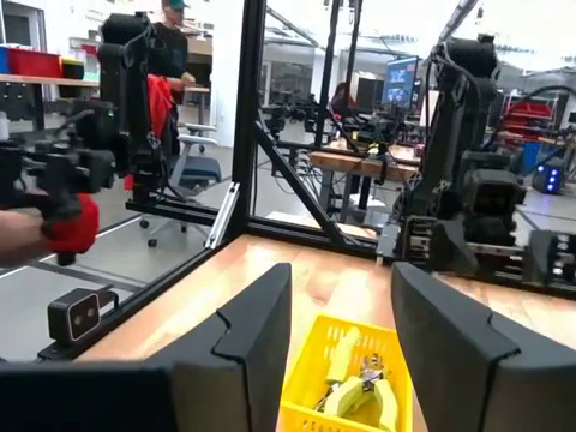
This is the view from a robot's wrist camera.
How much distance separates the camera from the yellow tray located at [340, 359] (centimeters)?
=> Looks like 40.3 cm.
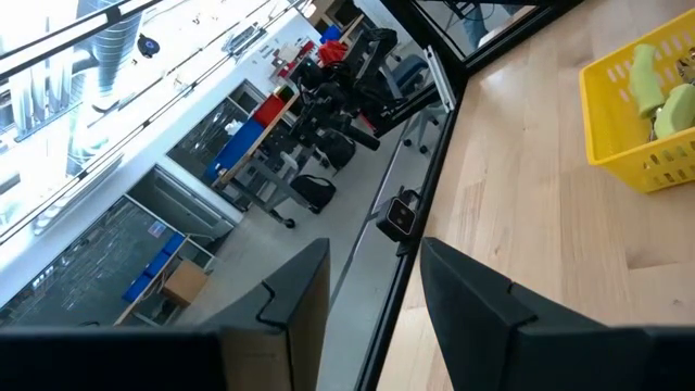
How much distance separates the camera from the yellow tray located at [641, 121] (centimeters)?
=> Looks like 31.1 cm.
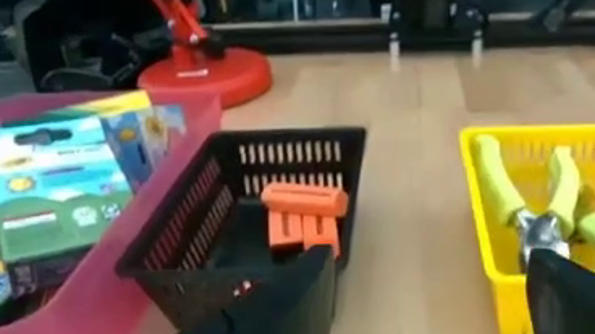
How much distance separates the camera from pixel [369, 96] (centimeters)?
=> Looks like 57.6 cm.
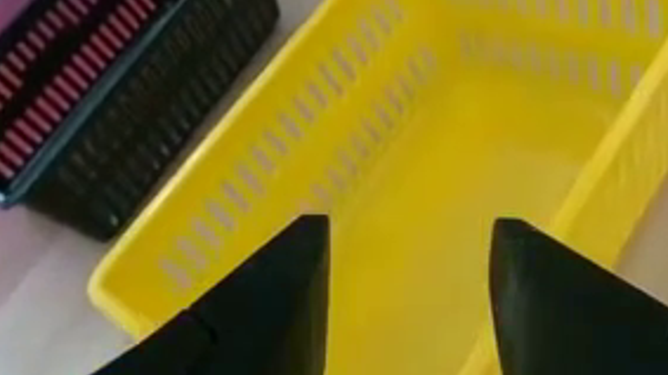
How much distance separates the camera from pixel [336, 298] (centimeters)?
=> Looks like 24.7 cm.
